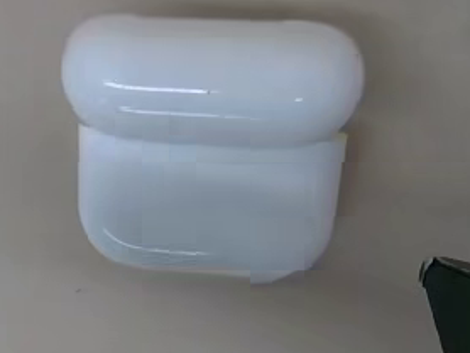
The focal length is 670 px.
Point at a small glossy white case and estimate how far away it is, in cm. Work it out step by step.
Location: (208, 146)
Edges: (79, 145), (344, 154)
Apparent size = sqrt((344 - 79)^2 + (154 - 145)^2) = 265 px
Physical size: about 4.5 cm
Depth = focal length * physical size / apparent size = 670 * 4.5 / 265 = 11.4 cm
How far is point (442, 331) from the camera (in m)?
0.097
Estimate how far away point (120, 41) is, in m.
0.106
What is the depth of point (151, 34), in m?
0.106
